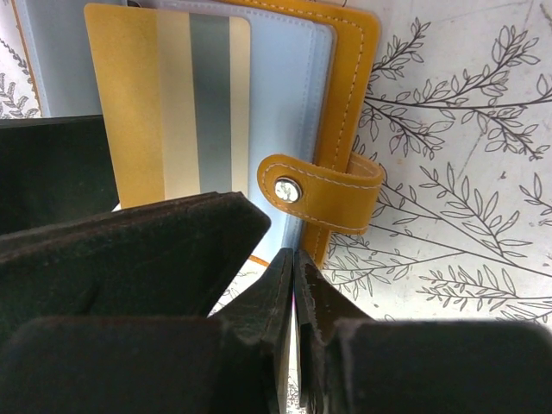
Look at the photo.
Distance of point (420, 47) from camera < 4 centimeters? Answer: No
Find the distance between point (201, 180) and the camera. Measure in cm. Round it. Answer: 14 centimeters
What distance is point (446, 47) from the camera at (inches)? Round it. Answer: 4 inches
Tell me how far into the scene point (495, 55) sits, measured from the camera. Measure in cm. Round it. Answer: 9 centimeters
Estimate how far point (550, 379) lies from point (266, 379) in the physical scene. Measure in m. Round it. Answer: 0.03 meters
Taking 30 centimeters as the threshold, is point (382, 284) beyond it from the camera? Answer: No
